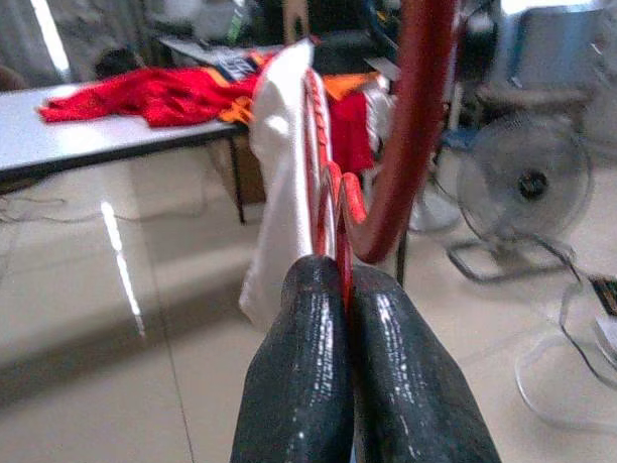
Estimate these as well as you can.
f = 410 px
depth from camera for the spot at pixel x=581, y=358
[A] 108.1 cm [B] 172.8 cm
[A] 108.1 cm

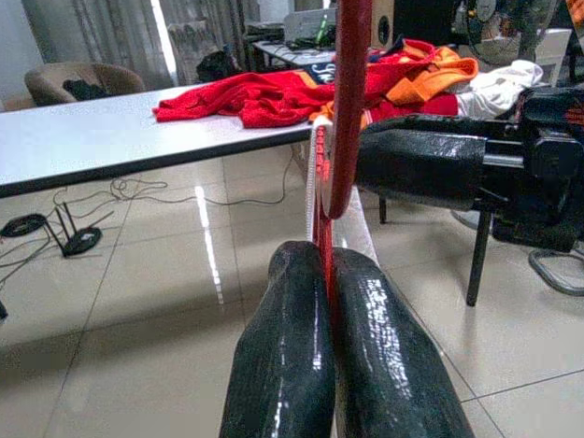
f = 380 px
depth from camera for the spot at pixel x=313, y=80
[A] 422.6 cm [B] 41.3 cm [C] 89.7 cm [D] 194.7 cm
[C] 89.7 cm

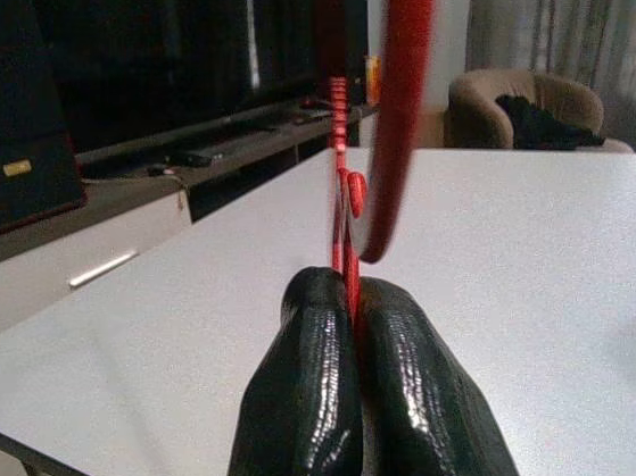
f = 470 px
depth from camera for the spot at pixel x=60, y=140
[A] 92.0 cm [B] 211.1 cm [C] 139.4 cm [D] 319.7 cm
[A] 92.0 cm

